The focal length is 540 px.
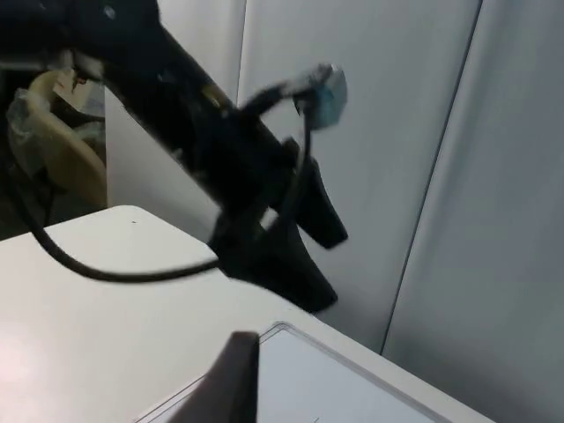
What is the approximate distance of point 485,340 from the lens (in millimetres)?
790

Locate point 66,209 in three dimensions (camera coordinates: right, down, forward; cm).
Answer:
(-83.7, -6.8, 211.0)

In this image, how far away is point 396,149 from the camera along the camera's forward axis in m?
0.79

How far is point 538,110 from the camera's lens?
0.66 metres

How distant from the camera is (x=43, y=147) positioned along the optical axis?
2.00 meters

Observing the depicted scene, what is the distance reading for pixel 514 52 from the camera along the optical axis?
654 mm

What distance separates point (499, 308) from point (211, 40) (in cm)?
65.3

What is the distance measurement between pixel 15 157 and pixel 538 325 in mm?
1874

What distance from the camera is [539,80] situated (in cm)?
64.5

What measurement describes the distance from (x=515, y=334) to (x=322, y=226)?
47.7 cm

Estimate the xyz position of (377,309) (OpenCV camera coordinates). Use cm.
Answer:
(16.1, 13.9, 89.9)

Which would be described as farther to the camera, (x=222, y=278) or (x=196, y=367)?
(x=222, y=278)

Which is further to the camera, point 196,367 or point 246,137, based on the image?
point 196,367

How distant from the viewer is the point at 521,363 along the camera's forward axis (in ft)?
2.51

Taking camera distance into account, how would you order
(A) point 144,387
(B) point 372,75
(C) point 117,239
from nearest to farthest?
(A) point 144,387 < (B) point 372,75 < (C) point 117,239

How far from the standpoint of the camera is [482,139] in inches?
27.86

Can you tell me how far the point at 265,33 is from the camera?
0.89 m

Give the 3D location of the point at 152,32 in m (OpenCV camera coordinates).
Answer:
(-0.071, -0.108, 0.301)

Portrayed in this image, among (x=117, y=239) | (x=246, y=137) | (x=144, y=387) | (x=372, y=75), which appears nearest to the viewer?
(x=246, y=137)

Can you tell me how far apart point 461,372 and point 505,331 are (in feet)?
0.35

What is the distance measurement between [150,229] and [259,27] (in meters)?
0.45

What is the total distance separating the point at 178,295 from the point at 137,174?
1.427ft

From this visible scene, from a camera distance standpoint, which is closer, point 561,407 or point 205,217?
point 561,407
